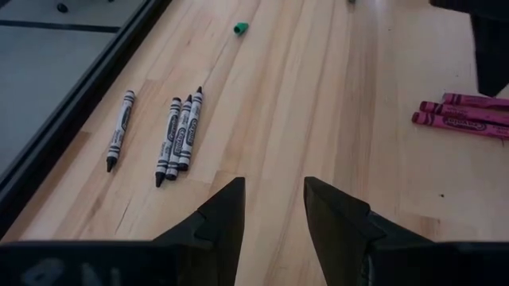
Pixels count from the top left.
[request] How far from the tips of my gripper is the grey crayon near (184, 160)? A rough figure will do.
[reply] 12cm
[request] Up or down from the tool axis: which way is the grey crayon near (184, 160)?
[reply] down
